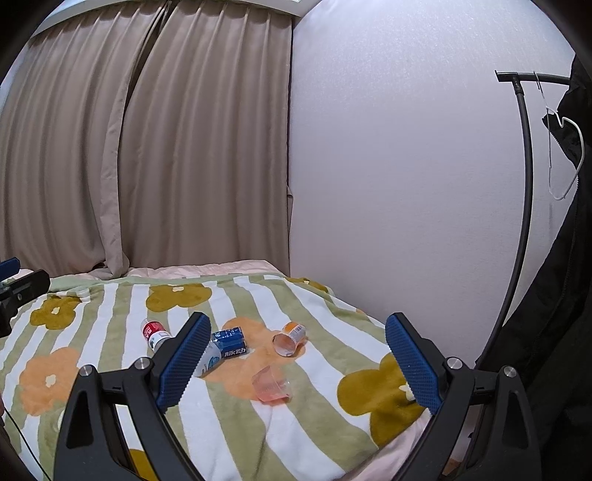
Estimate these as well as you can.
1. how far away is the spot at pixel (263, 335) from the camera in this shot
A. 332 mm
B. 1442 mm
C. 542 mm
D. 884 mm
C
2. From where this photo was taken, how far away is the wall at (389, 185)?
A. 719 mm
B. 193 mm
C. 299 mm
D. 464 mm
A
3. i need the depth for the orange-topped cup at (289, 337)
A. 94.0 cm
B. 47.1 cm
B
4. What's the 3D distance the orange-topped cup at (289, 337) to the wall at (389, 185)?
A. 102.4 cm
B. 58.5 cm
B
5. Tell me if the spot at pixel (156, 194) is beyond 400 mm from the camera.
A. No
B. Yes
B
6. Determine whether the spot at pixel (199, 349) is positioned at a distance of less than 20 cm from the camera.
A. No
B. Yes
B
